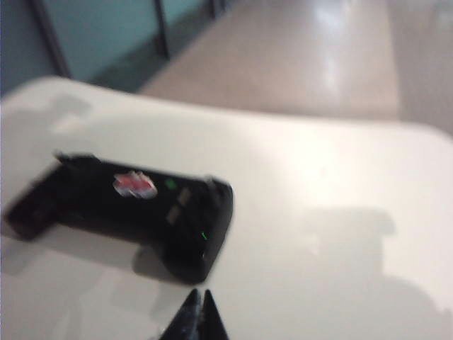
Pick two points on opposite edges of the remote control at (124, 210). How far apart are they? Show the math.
Physical span ≈ 21.1 cm
Endpoints: (32, 185), (224, 237)
Span in the image = √((224 - 32)² + (237 - 185)²) = 199 px
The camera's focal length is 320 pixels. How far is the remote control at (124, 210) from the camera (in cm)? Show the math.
Distance from the camera = focal length × physical span / span in the image = 320 × 21.1 / 199 = 33.9 cm
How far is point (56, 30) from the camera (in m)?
1.42
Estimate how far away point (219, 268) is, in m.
0.30
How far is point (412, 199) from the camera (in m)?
0.35
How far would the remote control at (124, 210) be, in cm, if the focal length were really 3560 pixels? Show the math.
Distance from the camera = focal length × physical span / span in the image = 3560 × 21.1 / 199 = 377.5 cm
